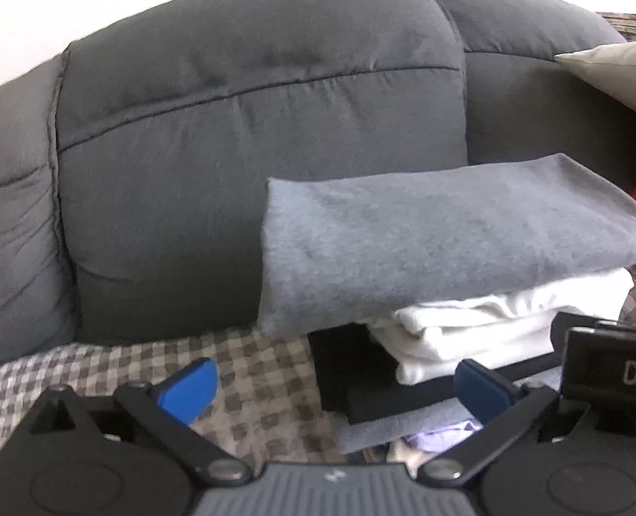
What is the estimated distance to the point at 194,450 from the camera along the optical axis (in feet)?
0.212

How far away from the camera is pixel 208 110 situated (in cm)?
40.8

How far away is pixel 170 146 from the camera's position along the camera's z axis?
1.331ft

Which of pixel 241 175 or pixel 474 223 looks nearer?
pixel 474 223

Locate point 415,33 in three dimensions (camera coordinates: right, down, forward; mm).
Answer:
(127, -303, 417)

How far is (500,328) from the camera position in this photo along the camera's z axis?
18.7 centimetres

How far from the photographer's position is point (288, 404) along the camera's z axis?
330 mm

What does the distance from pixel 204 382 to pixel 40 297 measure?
0.482 metres

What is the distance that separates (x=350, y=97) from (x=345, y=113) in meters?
0.024

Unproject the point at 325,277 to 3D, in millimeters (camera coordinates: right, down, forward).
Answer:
(4, 9, 178)

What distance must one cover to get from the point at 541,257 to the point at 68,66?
65.8 centimetres

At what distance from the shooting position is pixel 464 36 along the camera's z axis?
461 millimetres

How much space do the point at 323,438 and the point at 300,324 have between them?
0.166 meters

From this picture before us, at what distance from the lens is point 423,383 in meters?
0.200

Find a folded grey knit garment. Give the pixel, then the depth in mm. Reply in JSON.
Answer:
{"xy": [442, 242], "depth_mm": 187}

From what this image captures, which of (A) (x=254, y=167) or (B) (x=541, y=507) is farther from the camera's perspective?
(A) (x=254, y=167)

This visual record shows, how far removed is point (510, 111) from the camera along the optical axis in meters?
0.465

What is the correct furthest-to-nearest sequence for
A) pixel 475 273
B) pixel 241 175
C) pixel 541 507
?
1. pixel 241 175
2. pixel 475 273
3. pixel 541 507
